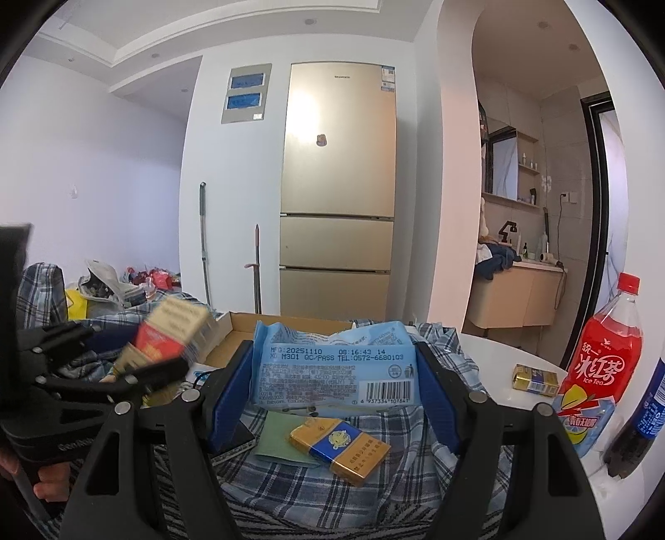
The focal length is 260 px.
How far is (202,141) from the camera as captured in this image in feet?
4.927

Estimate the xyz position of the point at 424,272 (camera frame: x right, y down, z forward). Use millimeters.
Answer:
(528, -27, 1391)

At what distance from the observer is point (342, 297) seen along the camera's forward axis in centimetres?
119.8

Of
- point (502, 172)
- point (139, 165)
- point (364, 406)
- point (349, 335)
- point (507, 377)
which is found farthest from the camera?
point (139, 165)

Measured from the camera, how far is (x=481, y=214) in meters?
1.185

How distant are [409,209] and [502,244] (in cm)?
65.2

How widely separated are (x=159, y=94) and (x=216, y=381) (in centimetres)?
332.4

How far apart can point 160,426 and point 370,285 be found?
3.763 feet

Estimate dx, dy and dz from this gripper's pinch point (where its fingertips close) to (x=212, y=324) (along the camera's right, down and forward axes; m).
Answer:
(-0.091, -0.001, 0.047)

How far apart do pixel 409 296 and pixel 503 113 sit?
5.465ft

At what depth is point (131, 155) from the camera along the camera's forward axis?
2.039m

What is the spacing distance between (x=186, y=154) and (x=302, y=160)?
3.689 feet

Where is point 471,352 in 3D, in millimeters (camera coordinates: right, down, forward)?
(269, 144, 425)

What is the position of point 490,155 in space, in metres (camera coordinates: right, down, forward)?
(1.246, -0.960, 1.552)

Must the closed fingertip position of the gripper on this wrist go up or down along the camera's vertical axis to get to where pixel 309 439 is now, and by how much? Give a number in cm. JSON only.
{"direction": "down", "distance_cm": 11.6}

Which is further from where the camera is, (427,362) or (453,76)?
(453,76)

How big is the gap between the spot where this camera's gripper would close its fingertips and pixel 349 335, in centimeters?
2.0

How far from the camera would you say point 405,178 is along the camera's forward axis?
5.104ft

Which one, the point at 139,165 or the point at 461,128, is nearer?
the point at 461,128

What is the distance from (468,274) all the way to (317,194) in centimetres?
87.7

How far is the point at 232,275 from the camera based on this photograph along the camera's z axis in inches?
68.00

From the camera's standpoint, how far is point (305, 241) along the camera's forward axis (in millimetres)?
1150

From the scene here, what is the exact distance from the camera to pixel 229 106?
1436 mm

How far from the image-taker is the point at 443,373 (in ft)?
0.279

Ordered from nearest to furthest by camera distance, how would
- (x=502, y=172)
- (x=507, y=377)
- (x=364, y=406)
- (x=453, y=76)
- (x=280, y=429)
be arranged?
(x=364, y=406)
(x=280, y=429)
(x=507, y=377)
(x=453, y=76)
(x=502, y=172)

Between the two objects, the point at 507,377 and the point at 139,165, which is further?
the point at 139,165

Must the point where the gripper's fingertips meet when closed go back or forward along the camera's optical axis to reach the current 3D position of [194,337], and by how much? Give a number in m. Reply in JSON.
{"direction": "forward", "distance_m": 0.030}
